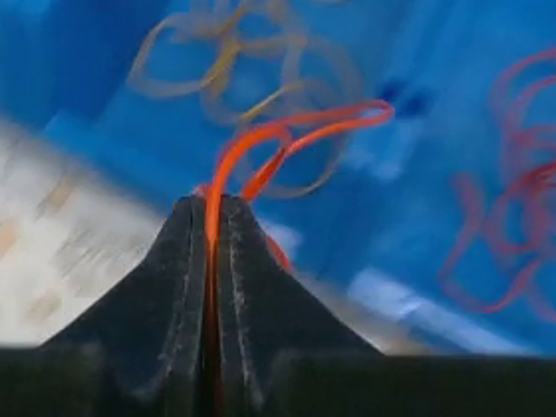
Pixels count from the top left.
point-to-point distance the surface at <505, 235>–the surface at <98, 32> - 21.7 centimeters
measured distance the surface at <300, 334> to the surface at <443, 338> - 26.0 centimeters
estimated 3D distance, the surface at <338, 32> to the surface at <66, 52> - 15.2 centimeters
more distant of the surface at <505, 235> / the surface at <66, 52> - the surface at <505, 235>
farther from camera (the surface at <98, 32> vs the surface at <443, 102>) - the surface at <443, 102>
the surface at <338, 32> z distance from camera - 41.2 centimeters
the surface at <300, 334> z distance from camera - 8.5 centimeters
